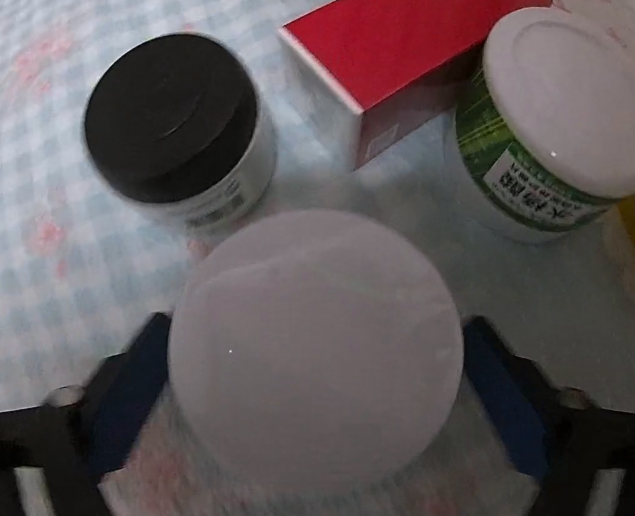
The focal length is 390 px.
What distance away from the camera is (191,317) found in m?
0.088

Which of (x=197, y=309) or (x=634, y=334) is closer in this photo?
(x=197, y=309)

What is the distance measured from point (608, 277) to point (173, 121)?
0.548ft

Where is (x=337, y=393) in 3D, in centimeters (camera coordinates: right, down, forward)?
(0.5, 3.1, 8.5)

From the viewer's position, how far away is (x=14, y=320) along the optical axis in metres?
0.123

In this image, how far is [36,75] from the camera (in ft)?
0.468

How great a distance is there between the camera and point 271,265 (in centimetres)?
9.0

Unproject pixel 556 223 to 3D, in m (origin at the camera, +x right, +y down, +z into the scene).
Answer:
(0.077, -0.009, 0.108)

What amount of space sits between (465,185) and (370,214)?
3.5 cm

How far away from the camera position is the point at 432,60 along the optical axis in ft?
0.346

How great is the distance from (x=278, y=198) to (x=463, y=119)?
69 mm

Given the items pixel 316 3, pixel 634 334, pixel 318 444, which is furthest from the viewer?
pixel 316 3

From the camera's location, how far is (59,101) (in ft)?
0.460

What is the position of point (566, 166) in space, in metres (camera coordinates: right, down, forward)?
(0.066, -0.022, 0.085)

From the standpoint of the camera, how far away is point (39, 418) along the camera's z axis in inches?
2.59

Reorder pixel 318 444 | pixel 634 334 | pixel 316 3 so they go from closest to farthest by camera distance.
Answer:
pixel 318 444
pixel 634 334
pixel 316 3

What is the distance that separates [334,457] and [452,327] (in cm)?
4.1

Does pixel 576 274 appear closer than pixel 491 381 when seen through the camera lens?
No

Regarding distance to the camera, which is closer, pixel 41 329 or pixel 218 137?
pixel 218 137

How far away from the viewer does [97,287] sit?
0.127m

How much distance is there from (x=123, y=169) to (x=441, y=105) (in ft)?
0.373

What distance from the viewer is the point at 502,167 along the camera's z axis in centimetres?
10.3

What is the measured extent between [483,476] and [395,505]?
32 millimetres
